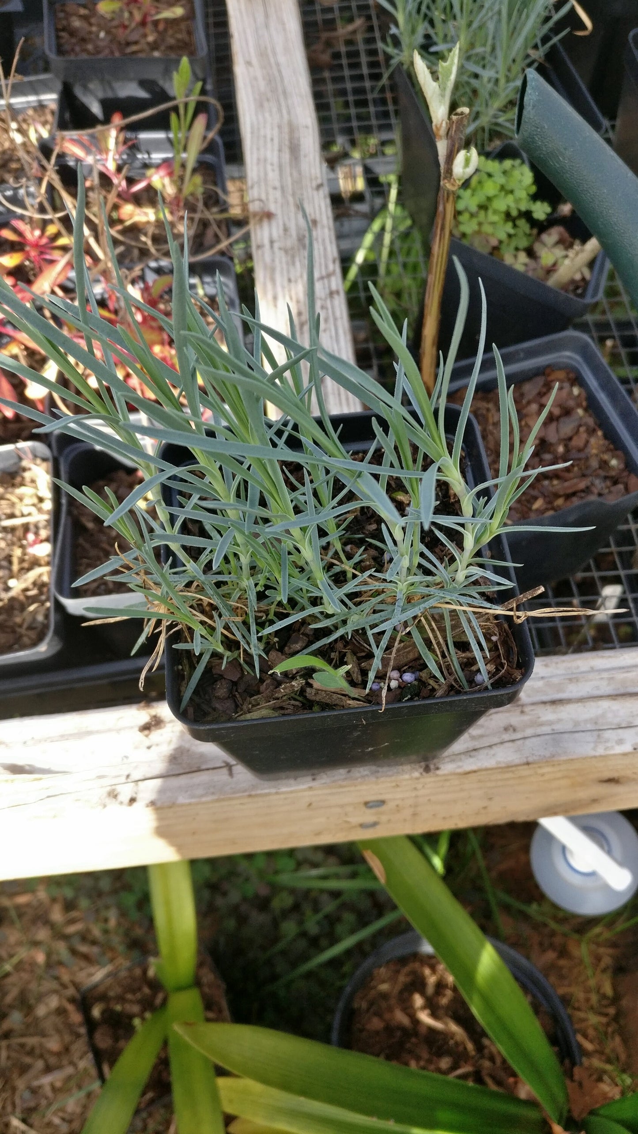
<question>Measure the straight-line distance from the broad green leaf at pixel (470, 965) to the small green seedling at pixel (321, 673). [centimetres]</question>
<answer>16.7 centimetres.</answer>
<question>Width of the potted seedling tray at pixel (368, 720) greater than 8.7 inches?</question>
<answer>No.</answer>
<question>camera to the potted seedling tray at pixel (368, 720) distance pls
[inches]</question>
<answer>10.6 inches.</answer>
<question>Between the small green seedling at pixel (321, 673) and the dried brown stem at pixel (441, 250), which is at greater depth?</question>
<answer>The dried brown stem.</answer>
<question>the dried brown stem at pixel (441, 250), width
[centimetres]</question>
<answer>0.6 centimetres.</answer>
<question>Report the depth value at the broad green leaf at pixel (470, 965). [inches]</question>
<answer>13.7 inches.</answer>
